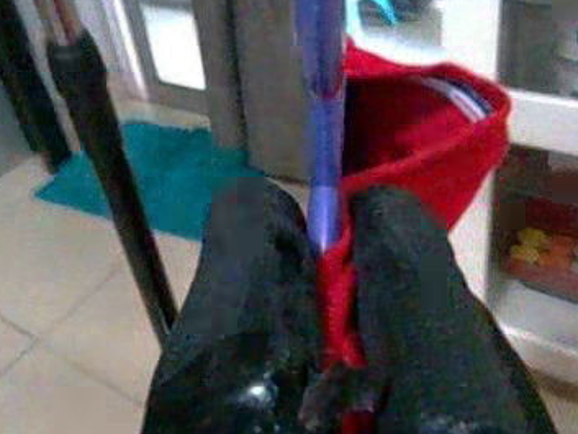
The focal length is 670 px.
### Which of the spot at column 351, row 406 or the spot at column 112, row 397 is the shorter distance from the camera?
The spot at column 351, row 406 is in front.

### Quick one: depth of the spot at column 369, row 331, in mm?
Estimated at 69 mm.

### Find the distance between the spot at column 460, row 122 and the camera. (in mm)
Roughly 121 mm from the viewpoint.

